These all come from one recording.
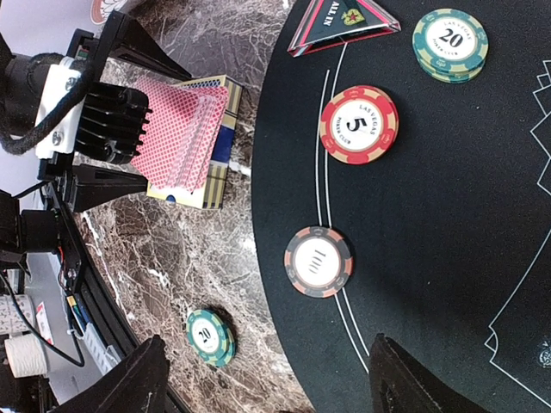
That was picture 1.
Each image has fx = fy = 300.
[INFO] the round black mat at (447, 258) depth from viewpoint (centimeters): 12.3
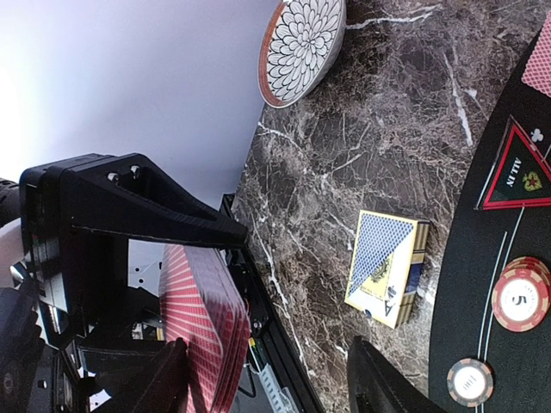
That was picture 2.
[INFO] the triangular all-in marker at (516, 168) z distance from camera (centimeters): 14.3
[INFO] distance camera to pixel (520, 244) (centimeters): 14.1
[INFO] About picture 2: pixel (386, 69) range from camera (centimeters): 25.5
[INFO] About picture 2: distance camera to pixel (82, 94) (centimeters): 41.8
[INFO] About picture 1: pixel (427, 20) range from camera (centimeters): 11.8
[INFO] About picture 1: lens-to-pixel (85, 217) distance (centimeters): 32.6
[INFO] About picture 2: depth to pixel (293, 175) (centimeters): 40.1
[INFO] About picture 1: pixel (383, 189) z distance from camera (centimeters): 14.3
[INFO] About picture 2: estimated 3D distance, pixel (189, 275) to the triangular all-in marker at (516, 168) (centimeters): 20.1
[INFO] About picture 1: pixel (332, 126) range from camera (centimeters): 14.4
